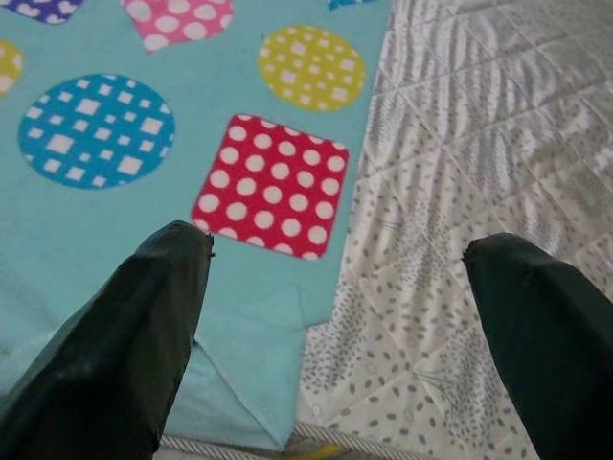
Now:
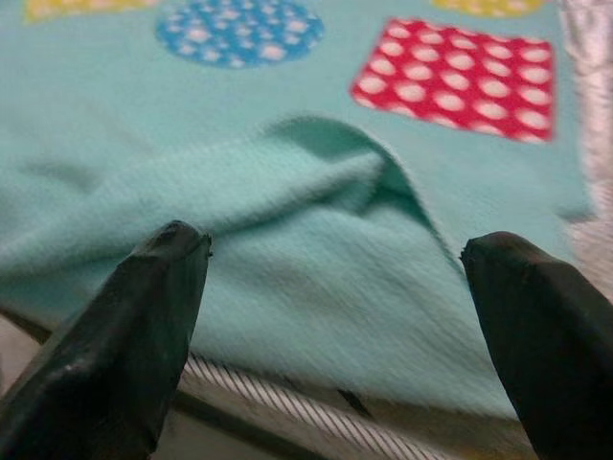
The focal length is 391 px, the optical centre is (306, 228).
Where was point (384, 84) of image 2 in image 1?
[218, 201]
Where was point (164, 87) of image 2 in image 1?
[36, 218]
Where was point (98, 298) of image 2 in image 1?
on the gripper
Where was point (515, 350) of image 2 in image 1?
on the gripper
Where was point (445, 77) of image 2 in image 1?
[265, 190]
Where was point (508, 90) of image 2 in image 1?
[307, 204]
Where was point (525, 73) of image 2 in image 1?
[323, 183]
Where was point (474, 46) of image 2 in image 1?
[293, 151]
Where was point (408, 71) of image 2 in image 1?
[238, 184]
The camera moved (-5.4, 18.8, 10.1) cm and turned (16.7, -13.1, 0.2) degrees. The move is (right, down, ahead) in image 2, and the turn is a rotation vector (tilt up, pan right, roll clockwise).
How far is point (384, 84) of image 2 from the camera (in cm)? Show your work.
Match in image 1: (218, 201)
Lens distortion: small
With the camera's turn undone = (218, 201) rotated by (-16.7, 13.1, -0.2) degrees = (309, 316)
Parallax in y = 316 - 84 = 232 px
Pixels from centre = 316 - 228 = 88 px
Depth = (focal length * move down - pixels from centre * move ahead) / parallax = (391 * 18.8 - 88 * 10.1) / 232 = (7350.8 - 888.8) / 232 = 6462 / 232 = 27.9 cm
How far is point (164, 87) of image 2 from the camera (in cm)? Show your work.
Match in image 1: (36, 218)
Lens distortion: small
With the camera's turn undone = (36, 218) rotated by (-16.7, 13.1, -0.2) degrees = (146, 330)
Parallax in y = 330 - 87 = 243 px
Pixels from centre = 330 - 228 = 102 px
Depth = (focal length * move down - pixels from centre * move ahead) / parallax = (391 * 18.8 - 102 * 10.1) / 243 = (7350.8 - 1030.2) / 243 = 6320.6 / 243 = 26.0 cm
